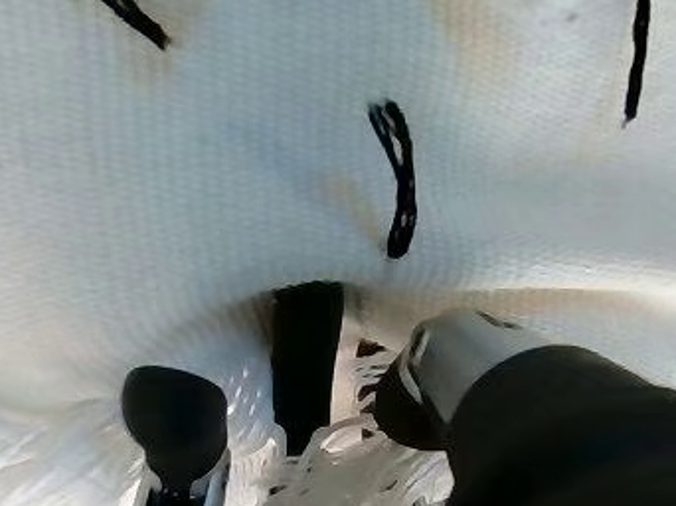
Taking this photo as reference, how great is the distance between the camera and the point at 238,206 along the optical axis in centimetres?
11.3

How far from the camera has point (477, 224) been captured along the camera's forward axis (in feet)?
0.378

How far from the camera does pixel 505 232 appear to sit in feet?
0.380

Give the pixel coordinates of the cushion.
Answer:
(309, 89)

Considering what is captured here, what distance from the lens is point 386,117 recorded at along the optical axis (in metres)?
0.113

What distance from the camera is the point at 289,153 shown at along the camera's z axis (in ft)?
0.371

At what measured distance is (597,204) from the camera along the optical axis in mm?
122
